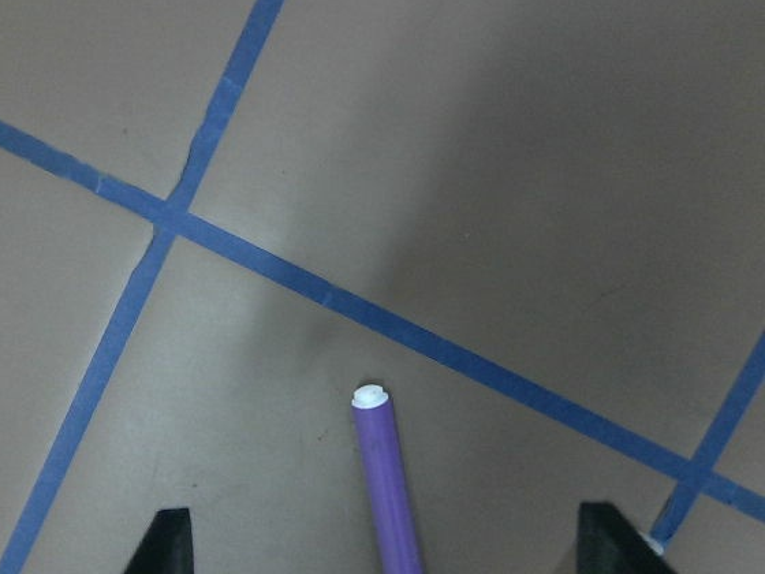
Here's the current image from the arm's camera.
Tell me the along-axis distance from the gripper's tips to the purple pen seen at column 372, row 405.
9.1 centimeters
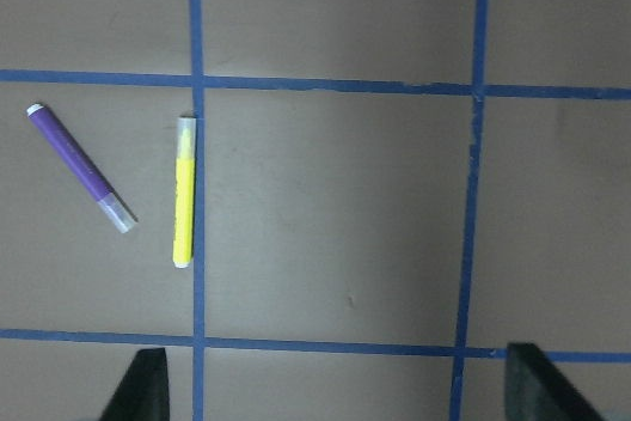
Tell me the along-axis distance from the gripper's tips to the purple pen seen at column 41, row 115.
31.8 centimeters
